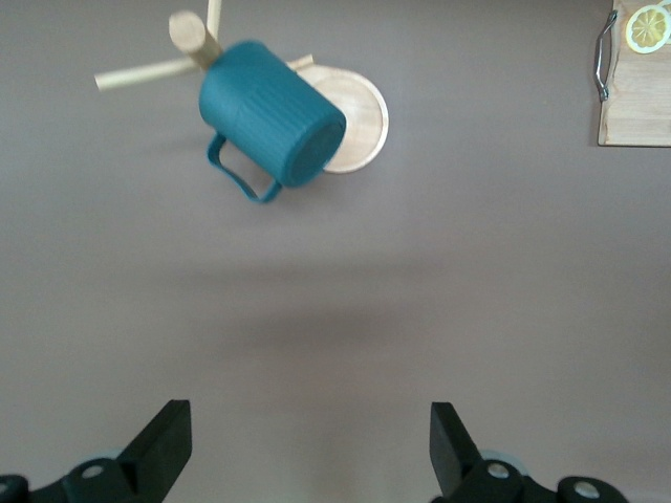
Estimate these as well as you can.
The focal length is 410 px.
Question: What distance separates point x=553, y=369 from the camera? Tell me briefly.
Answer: Seen from the camera, point x=553, y=369 lies at a depth of 65 cm.

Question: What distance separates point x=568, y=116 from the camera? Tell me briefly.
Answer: Seen from the camera, point x=568, y=116 lies at a depth of 57 cm.

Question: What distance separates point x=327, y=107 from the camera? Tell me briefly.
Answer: Seen from the camera, point x=327, y=107 lies at a depth of 32 cm.

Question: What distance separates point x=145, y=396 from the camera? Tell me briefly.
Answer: Seen from the camera, point x=145, y=396 lies at a depth of 62 cm.

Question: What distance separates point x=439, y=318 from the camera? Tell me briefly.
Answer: Seen from the camera, point x=439, y=318 lies at a depth of 62 cm.

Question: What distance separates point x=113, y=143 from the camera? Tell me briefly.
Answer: Seen from the camera, point x=113, y=143 lies at a depth of 55 cm.

